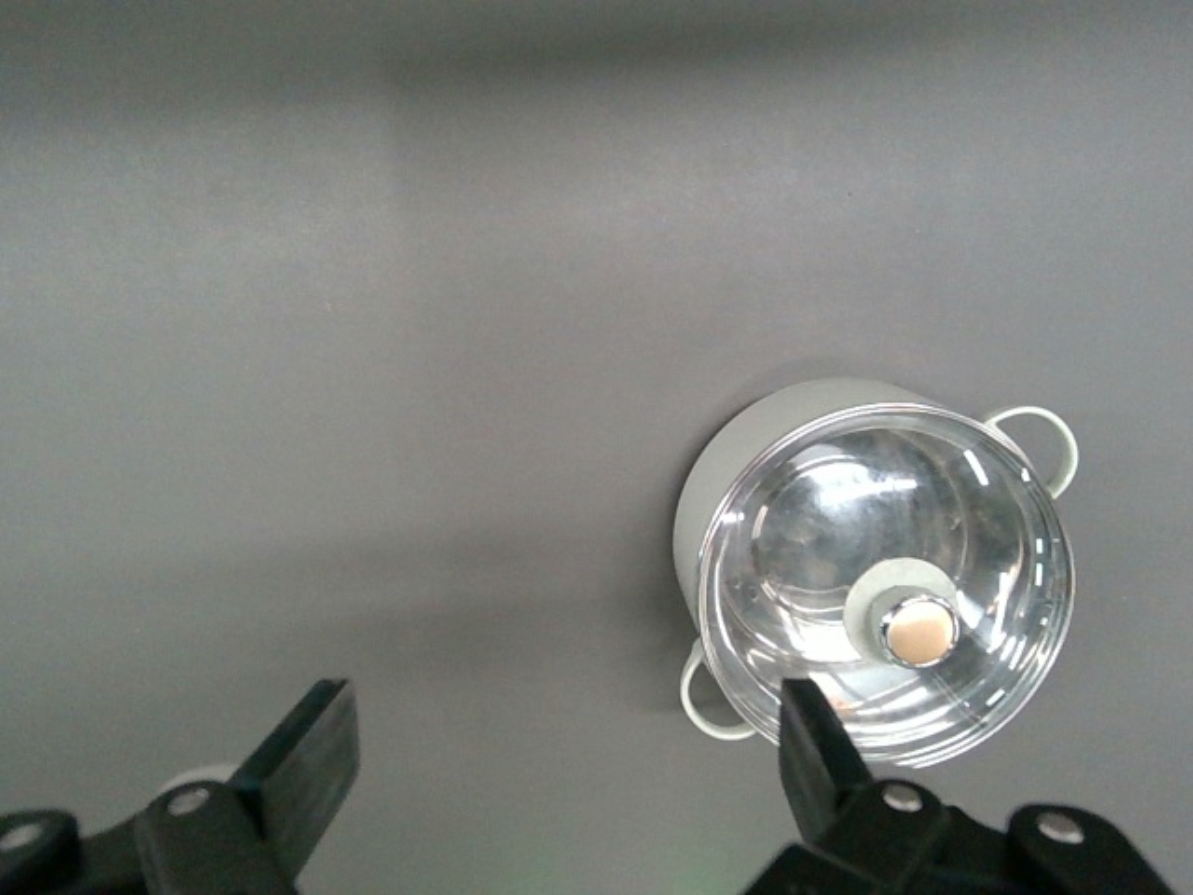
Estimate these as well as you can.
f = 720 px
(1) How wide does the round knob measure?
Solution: 0.040 m
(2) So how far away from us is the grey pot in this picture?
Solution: 0.426 m
